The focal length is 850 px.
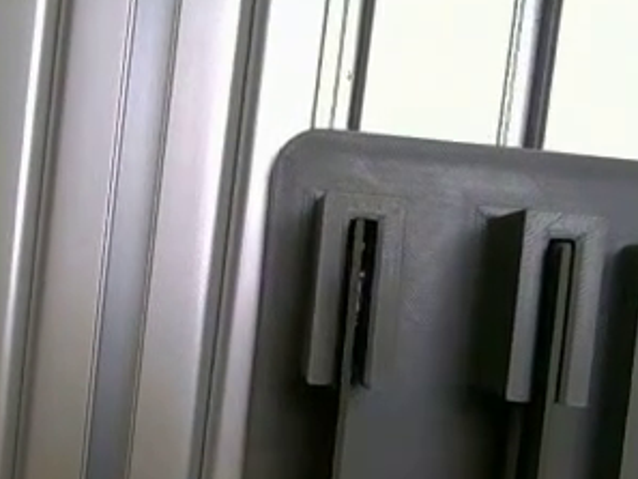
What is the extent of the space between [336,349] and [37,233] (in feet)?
0.234

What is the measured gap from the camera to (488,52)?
191 millimetres

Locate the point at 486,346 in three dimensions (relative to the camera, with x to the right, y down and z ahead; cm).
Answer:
(3.4, 2.2, 17.1)

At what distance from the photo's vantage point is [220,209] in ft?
0.601

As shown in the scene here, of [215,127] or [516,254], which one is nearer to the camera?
[516,254]

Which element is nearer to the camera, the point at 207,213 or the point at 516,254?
the point at 516,254

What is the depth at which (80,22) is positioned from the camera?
0.184 metres

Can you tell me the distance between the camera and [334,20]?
0.190 m

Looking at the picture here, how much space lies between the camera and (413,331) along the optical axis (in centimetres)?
17.7

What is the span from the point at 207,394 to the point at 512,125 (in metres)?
0.088

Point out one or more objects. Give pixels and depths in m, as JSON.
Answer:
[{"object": "ram", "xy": [331, 477], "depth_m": 0.157}, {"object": "gray holder plate", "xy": [430, 200], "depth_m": 0.181}]

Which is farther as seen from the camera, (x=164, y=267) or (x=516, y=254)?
(x=164, y=267)

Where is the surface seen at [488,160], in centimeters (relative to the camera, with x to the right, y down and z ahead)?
(3.5, -1.6, 18.3)

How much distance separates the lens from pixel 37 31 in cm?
18.3

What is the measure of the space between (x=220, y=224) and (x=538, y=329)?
0.070m

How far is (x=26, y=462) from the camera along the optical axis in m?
0.175

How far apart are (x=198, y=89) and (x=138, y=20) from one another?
0.020 metres

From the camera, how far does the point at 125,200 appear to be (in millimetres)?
183
